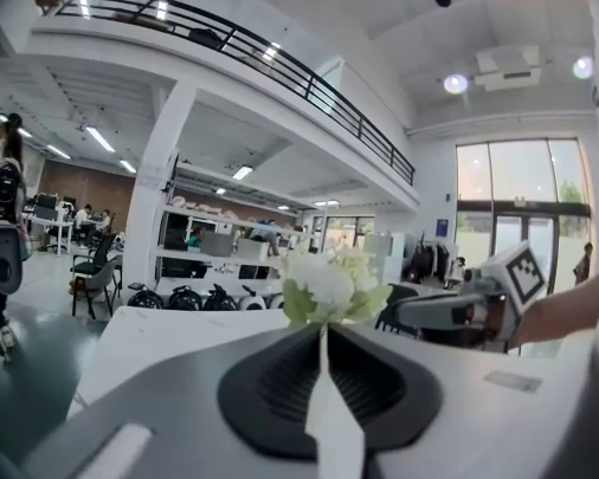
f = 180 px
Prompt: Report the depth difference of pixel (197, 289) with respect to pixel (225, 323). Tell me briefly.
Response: The depth gap between pixel (225, 323) and the farther pixel (197, 289) is 1.25 meters.

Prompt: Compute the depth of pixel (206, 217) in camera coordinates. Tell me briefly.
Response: In this image, the depth of pixel (206, 217) is roughly 1.73 meters.

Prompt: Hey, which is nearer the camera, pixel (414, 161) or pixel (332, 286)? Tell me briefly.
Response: Out of pixel (414, 161) and pixel (332, 286), closest to the camera is pixel (332, 286).

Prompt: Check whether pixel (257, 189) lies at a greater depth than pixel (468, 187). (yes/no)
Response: No.

